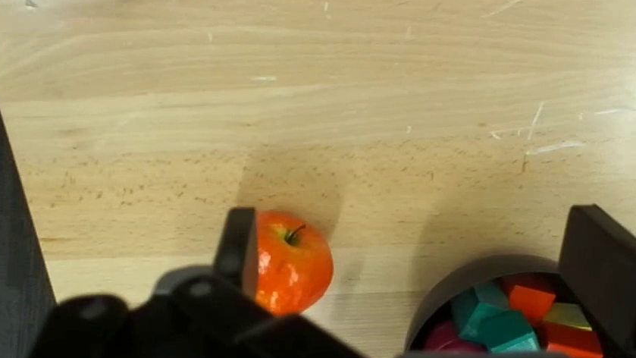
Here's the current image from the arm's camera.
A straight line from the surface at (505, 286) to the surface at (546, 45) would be 179 mm long.
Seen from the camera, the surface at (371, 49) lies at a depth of 390 mm.
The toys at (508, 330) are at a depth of 396 mm.
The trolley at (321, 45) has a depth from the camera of 391 mm.
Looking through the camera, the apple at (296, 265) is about 377 mm away.
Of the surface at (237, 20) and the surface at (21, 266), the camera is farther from the surface at (21, 266).
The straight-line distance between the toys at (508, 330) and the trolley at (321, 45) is 243 mm.
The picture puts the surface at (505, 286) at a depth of 426 mm.
